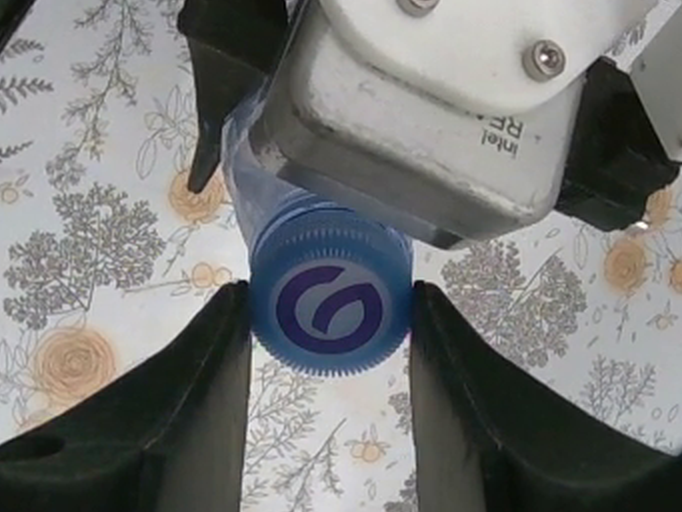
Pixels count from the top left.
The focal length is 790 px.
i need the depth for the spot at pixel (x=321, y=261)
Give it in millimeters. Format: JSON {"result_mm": 137}
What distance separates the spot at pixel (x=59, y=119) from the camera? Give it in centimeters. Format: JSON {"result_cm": 38.0}
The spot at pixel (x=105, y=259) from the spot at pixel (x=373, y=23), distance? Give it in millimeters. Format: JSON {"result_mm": 322}
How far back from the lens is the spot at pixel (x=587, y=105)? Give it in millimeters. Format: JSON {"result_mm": 115}
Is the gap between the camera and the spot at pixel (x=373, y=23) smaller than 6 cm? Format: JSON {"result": false}
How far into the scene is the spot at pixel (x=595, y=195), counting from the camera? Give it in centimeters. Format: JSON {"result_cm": 11.4}
